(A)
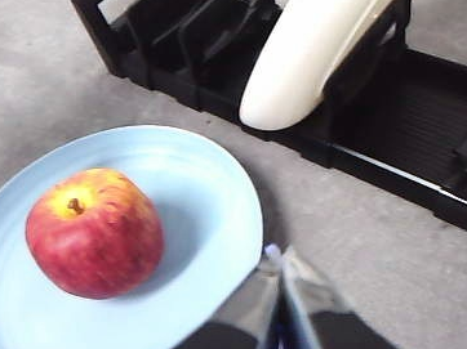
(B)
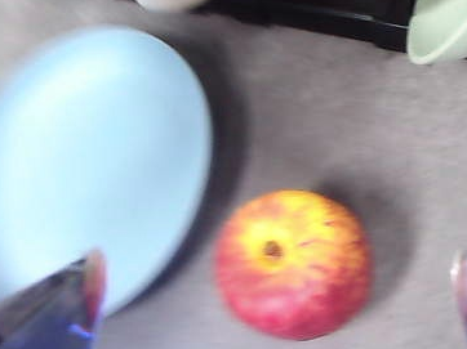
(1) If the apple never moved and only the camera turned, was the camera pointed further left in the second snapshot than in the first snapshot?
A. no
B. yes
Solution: B. yes
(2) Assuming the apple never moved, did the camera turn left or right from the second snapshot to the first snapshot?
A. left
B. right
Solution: B. right
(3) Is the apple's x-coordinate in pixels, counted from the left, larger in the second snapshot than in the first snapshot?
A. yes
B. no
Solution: A. yes
